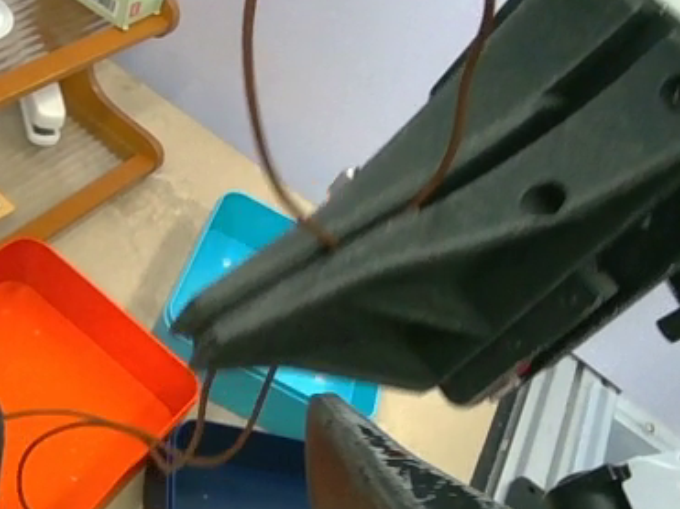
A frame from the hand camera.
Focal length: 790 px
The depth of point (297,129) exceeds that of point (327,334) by 68.1 cm.
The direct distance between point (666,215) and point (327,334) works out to 8.7 cm.
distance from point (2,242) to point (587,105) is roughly 52.8 cm
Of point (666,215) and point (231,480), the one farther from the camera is point (231,480).
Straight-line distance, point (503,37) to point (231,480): 47.1 cm.
